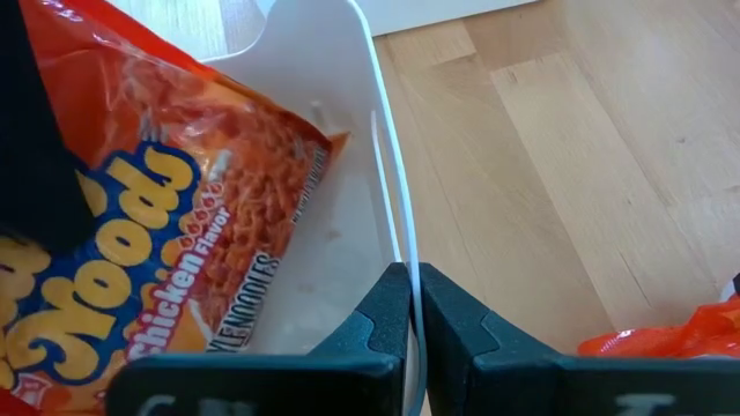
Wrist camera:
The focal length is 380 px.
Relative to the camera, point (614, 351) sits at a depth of 11.2cm.
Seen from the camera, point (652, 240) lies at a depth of 15.7cm.
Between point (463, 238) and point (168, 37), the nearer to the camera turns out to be point (463, 238).
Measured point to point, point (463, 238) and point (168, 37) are 19.6cm apart.
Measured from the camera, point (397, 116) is 18.4cm away.
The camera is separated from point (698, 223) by 15.8cm.
